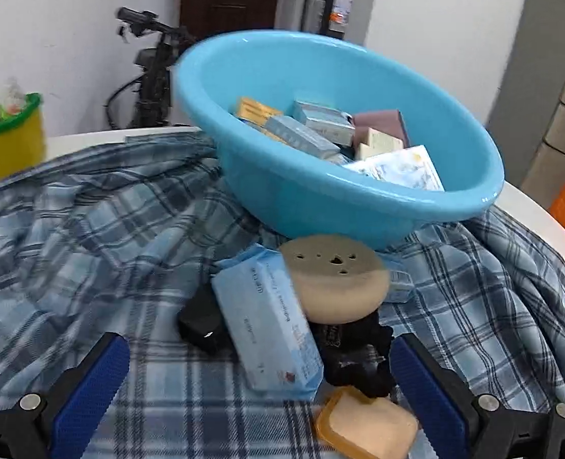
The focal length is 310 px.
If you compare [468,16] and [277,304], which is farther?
[468,16]

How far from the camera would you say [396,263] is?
9.44 inches

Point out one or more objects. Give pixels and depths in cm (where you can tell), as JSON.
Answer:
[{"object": "blue tissue pack", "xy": [268, 328], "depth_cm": 15.5}, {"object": "round tan sponge", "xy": [335, 280], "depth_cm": 18.6}, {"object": "orange soap dish", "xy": [365, 428], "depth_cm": 14.8}, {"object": "blue plaid cloth", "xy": [31, 257], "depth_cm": 19.2}, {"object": "light blue basin", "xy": [363, 206]}]

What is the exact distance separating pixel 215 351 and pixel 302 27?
122.04 inches

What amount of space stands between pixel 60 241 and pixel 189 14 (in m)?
4.00

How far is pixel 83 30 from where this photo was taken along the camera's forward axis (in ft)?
3.04

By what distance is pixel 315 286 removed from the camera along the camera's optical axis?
0.596ft

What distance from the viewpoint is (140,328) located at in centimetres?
17.6

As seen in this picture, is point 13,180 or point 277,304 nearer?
point 277,304

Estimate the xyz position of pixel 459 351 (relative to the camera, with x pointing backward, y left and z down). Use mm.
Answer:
(-211, -146, 96)

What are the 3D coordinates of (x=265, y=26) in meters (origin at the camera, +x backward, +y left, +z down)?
(-3.352, 0.162, -2.562)

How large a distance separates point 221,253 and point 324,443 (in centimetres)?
15.0

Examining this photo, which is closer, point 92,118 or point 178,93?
point 178,93

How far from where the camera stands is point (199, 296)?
0.609 ft

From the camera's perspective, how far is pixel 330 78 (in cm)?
37.3

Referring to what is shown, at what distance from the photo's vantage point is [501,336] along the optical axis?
0.23 meters

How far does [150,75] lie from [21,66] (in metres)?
0.43

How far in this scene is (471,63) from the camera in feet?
4.39
